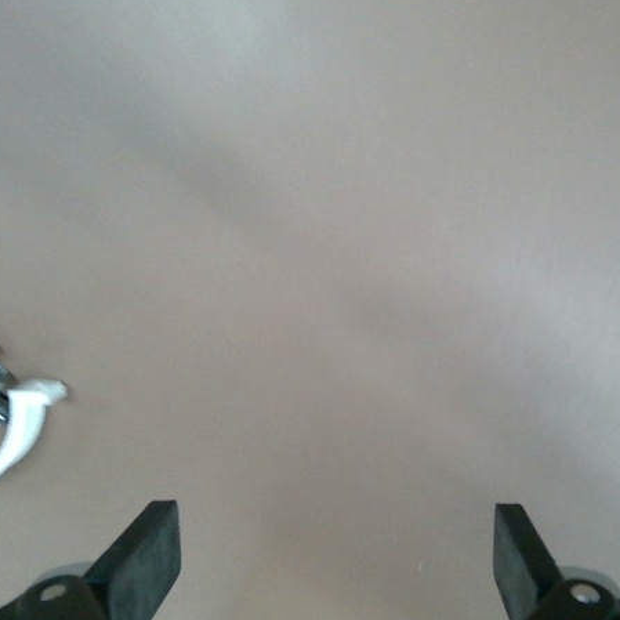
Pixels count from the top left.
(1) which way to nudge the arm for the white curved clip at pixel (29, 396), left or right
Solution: Left.
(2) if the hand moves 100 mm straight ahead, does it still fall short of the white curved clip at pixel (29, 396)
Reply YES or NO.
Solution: YES.
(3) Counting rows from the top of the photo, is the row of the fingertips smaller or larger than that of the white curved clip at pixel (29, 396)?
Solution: Larger.
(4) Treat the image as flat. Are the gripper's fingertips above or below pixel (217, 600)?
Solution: Above.
